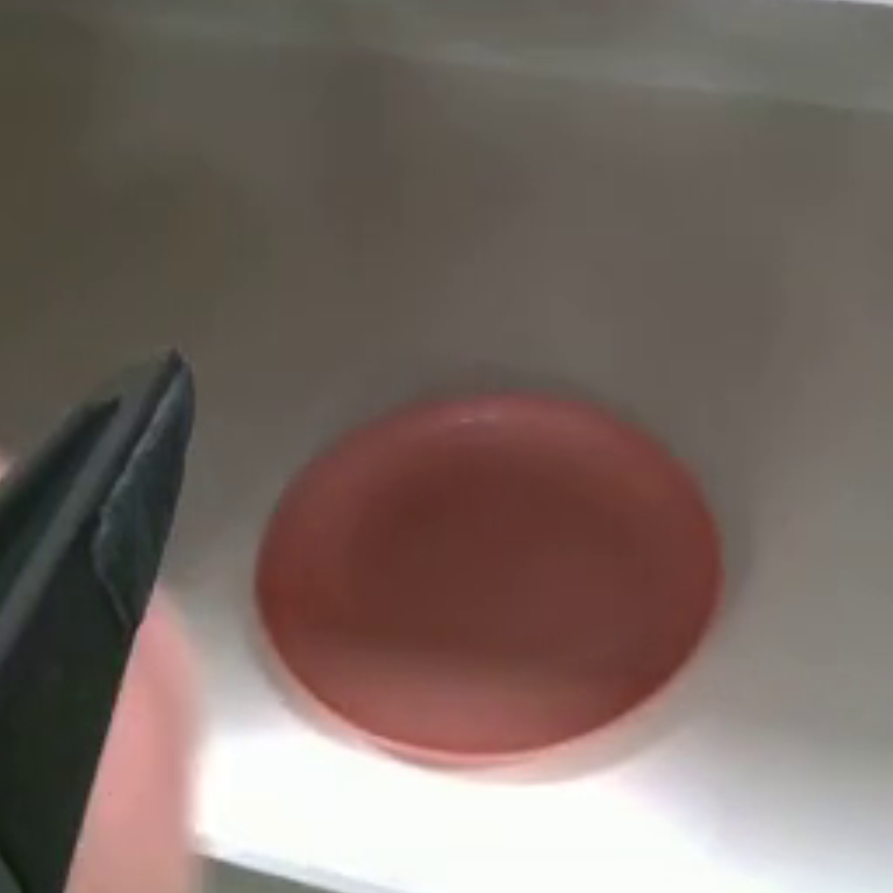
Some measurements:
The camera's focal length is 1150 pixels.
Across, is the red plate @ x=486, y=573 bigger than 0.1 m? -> yes
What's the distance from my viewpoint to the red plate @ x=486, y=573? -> about 399 mm
